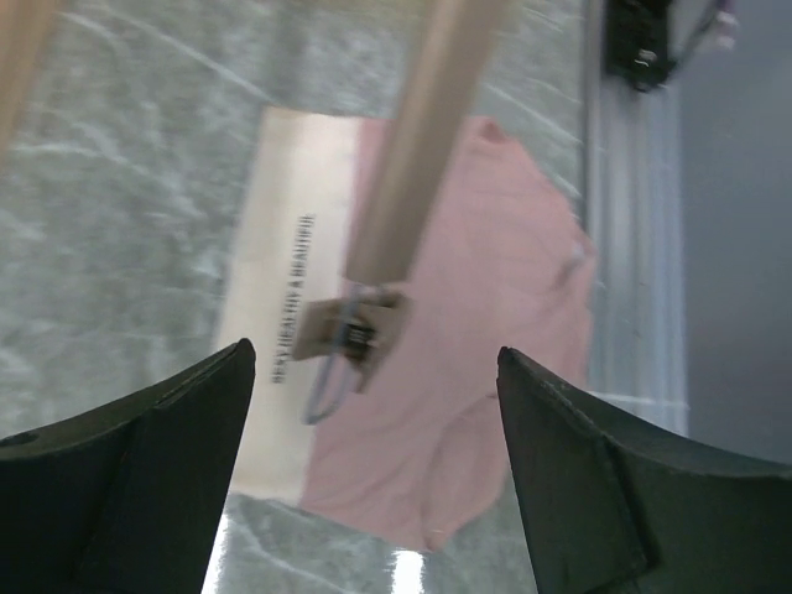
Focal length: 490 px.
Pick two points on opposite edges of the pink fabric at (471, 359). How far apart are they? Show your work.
Physical size ≈ 30.9 cm
Edges: (385, 538), (555, 189)
Apparent size = √((555 - 385)² + (538 - 189)²) = 388 px
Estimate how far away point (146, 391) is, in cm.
10.4
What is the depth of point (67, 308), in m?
0.325
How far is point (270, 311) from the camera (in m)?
0.348
